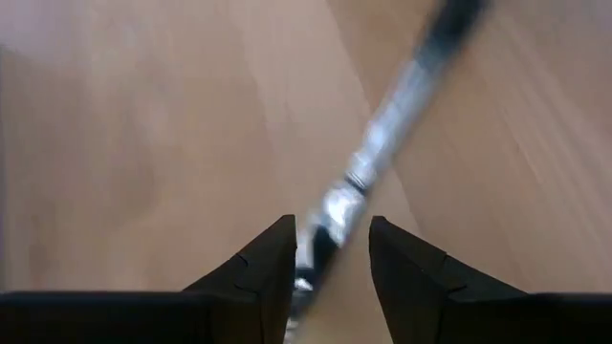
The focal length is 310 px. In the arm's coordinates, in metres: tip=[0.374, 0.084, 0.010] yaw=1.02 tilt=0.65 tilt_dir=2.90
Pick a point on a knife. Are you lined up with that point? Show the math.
Knife: pixel (331, 216)
Where the gripper would land if lowered straight down: (342, 232)
Error right in the image ~ -0.004 m
Error up in the image ~ 0.007 m
Image right, in the arm's axes = (cos(yaw), sin(yaw)) = (cos(1.02), sin(1.02)) = (0.523, 0.852)
Image up, in the arm's axes = (-sin(yaw), cos(yaw)) = (-0.852, 0.523)
Move = error right * image right + error up * image up = -0.004 * (0.523, 0.852) + 0.007 * (-0.852, 0.523) = (-0.008, 0.000) m
New position = tip + move = (0.374, 0.084) + (-0.008, 0.000) = (0.366, 0.084) m
Distance to move = sqrt((-0.008)**2 + 0.000**2) = 0.008 m
Lined up (within 0.02 m)? 0.008 < 0.02, so yes
